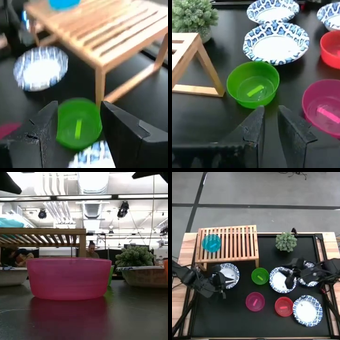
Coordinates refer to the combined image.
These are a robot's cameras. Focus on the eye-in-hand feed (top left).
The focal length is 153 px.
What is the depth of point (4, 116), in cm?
45.4
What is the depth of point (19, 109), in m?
0.462
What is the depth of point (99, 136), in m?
0.362
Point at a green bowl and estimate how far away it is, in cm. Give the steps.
Location: (78, 122)
Edge pixels: (78, 148), (81, 98)
Size in the image = √((81 - 78)² + (148 - 98)²) = 50 px
Physical size ≈ 12.0 cm
Distance from the camera = focal length · physical size / size in the image = 153 · 12.0 / 50 = 36.7 cm
